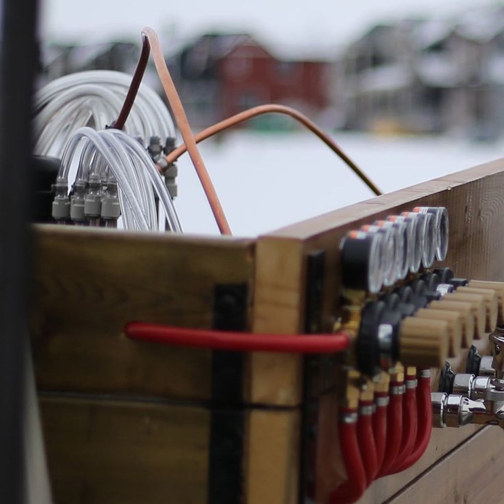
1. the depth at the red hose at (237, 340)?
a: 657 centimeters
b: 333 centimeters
b
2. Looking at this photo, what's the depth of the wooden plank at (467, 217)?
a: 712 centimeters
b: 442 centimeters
b
